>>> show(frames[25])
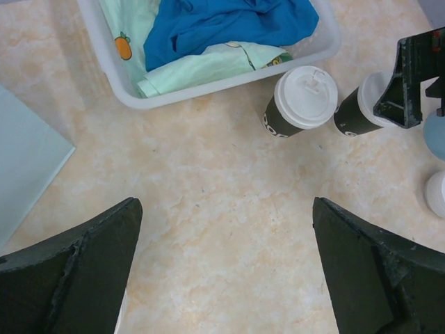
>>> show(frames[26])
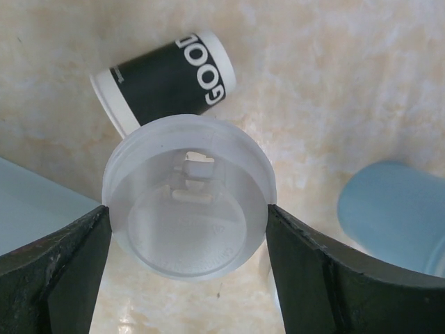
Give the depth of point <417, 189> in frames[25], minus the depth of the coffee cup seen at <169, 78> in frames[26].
30.9 centimeters
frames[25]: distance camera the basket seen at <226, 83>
40.6 centimeters
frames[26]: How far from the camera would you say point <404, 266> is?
27.2 centimeters
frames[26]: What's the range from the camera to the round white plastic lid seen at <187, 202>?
13.9 centimeters
